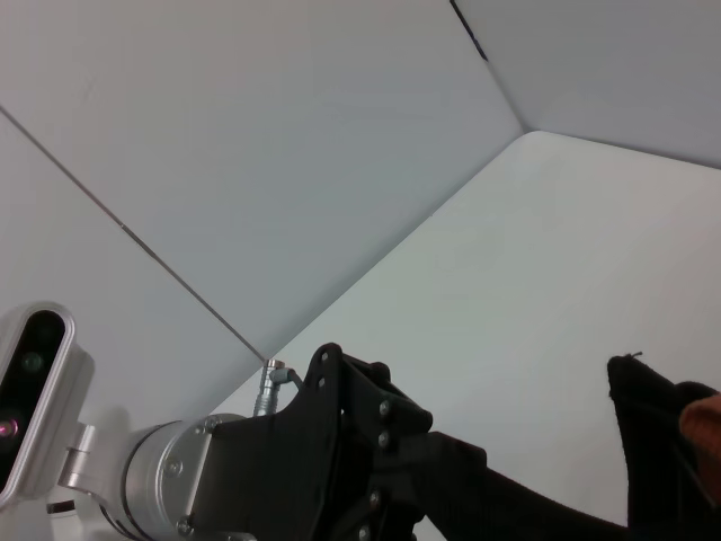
[request] From the camera's point of view, is the point at (562, 383) or the point at (142, 414) farther away?
1) the point at (142, 414) 2) the point at (562, 383)
[reply] 1) the point at (142, 414)
[request] Estimate how far from the lens the point at (423, 264) is.
1) 430 millimetres 2) 702 millimetres
[reply] 2) 702 millimetres
[request] How far is the point at (104, 313) from where the picture was taken?
1) 465 millimetres 2) 686 millimetres 3) 1011 millimetres
[reply] 2) 686 millimetres
[request] I want to know how far the point at (25, 161) is from the camera.
1) 284 millimetres 2) 613 millimetres
[reply] 2) 613 millimetres
